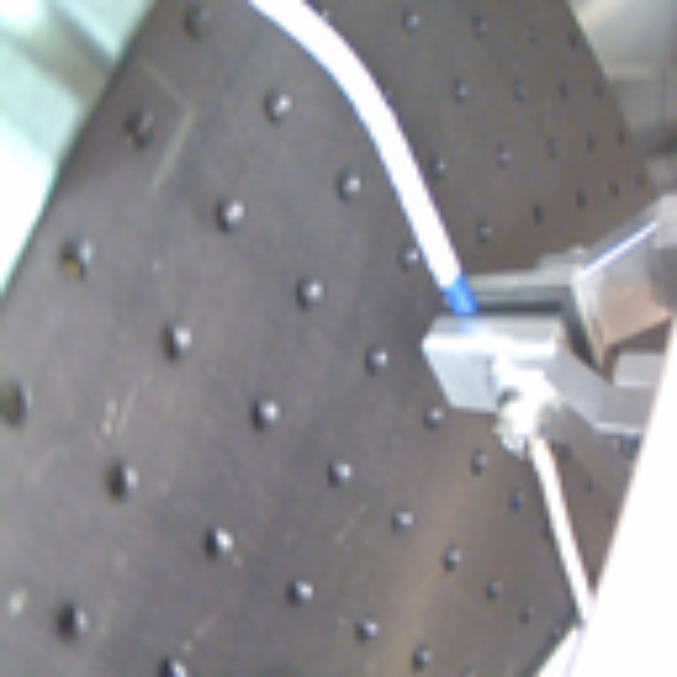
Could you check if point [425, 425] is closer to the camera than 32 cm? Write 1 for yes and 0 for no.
1
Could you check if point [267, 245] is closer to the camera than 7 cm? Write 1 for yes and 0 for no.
0
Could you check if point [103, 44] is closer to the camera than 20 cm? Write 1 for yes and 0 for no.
1
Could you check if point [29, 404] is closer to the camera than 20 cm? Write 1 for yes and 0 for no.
1
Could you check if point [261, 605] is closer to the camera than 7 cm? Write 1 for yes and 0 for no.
0
